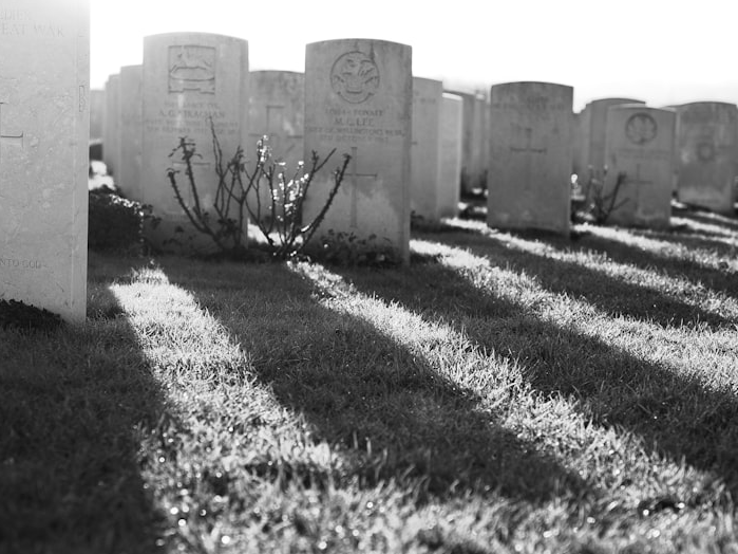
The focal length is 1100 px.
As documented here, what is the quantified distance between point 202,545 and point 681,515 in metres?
1.53

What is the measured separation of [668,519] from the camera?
3437 millimetres

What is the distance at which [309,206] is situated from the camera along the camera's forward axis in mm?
9932

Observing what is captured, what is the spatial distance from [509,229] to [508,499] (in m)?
8.91

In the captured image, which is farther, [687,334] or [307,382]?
[687,334]

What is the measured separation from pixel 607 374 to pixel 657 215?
9.80m

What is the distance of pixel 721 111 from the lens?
17.7 metres

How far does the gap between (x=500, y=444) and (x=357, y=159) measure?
5.54 metres

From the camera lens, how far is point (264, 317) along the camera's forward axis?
604 cm

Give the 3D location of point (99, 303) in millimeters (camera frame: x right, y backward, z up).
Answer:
(-1517, -6180, -152)

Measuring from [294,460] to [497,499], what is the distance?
0.71 metres

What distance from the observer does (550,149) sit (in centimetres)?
1222

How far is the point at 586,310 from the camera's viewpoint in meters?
6.90

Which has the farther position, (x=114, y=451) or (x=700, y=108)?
(x=700, y=108)

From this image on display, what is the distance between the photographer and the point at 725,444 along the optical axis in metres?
4.22

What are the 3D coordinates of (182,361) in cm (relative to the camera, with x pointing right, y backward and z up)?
(-83, -488, -37)

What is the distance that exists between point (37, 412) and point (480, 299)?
3728 mm

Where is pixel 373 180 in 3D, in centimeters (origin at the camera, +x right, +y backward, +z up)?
(4, -938, 82)

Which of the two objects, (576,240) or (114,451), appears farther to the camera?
(576,240)

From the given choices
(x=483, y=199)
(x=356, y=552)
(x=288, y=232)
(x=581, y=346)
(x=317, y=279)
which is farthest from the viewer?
(x=483, y=199)

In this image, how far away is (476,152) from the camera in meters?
19.6

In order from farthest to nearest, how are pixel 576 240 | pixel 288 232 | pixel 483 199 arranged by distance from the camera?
pixel 483 199, pixel 576 240, pixel 288 232

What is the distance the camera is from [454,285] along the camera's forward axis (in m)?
7.74
